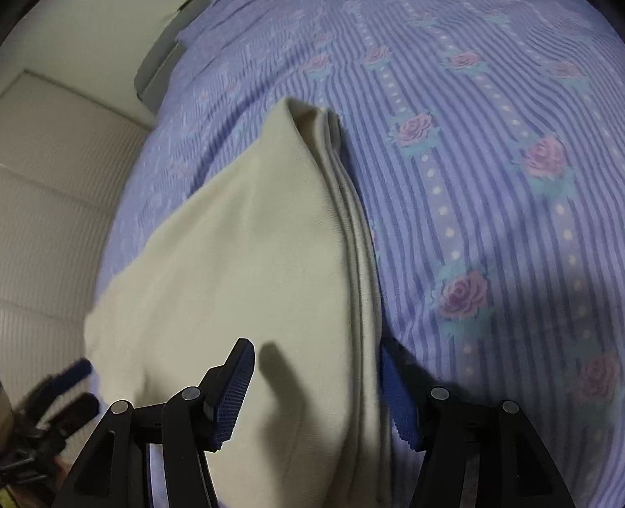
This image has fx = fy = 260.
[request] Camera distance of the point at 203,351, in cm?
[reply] 14.9 cm
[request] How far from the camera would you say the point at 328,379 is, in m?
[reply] 0.090 m
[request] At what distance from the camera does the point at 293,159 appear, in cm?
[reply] 12.3 cm
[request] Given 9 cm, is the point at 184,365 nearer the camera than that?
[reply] no
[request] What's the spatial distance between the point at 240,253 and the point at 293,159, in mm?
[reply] 61 mm
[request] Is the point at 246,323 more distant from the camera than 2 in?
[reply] yes
